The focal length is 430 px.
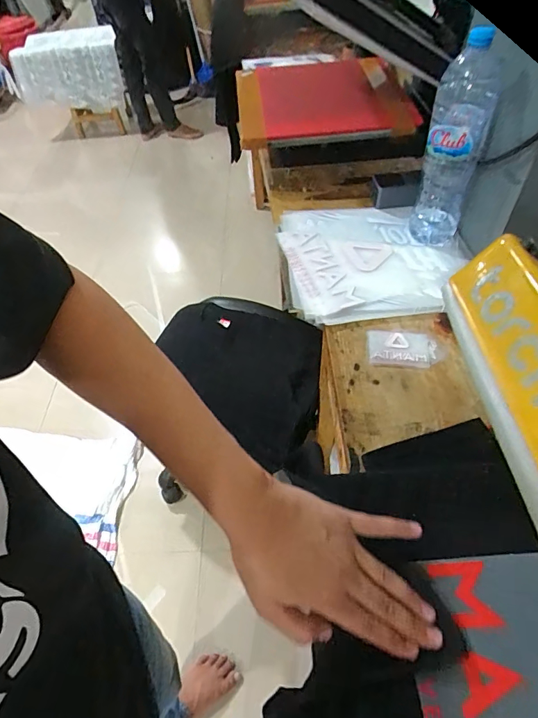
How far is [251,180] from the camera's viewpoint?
225.8 centimetres

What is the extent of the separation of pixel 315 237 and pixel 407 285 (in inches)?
8.06

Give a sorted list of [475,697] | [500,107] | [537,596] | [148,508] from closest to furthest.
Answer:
[475,697]
[537,596]
[500,107]
[148,508]

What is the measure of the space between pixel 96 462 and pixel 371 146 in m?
1.20

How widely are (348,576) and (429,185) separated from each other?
2.148 ft

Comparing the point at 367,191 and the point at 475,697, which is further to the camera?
the point at 367,191

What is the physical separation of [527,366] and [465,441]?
1.394 ft

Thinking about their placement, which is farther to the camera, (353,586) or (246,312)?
(246,312)

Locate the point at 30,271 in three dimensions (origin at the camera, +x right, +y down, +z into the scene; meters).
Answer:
(-0.165, -0.060, 0.294)

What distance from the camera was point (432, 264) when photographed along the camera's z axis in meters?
0.75

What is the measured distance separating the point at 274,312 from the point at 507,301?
103.3 centimetres

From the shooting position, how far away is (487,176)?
2.222 ft

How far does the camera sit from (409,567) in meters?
0.35

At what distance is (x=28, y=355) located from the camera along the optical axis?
313 mm

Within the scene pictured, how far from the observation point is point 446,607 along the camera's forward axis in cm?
33.3

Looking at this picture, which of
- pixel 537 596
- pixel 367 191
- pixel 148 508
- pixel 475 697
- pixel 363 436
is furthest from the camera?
pixel 148 508

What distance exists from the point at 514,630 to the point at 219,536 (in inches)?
41.91

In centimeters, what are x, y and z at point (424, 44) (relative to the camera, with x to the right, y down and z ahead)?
(28.7, -58.0, 78.3)

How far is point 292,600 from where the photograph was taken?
303 millimetres

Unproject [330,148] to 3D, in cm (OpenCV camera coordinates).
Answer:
(13.6, -46.2, 93.5)

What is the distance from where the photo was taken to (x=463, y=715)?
0.29 m

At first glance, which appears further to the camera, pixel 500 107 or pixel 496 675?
pixel 500 107

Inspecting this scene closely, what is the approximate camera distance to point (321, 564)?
31.0cm
